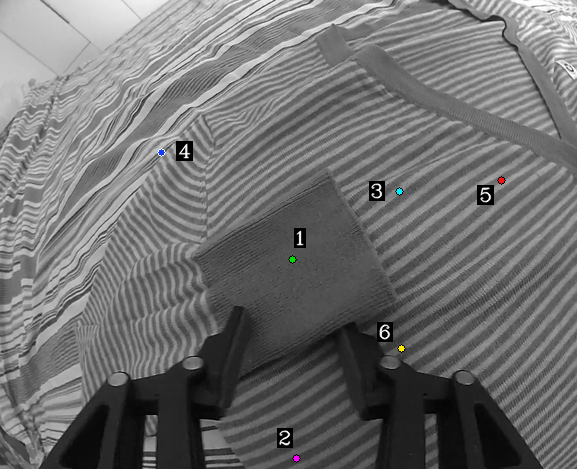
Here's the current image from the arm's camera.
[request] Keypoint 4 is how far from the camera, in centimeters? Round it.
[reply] 21
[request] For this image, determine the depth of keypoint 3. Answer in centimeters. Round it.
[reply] 11
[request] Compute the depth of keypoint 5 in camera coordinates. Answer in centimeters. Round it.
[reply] 9
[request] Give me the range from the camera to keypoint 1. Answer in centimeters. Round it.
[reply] 12
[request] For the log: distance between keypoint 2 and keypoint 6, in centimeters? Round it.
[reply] 7
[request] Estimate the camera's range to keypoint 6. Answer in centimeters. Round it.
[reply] 9
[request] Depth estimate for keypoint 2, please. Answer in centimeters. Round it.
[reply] 8
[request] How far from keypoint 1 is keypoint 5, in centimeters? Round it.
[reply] 11
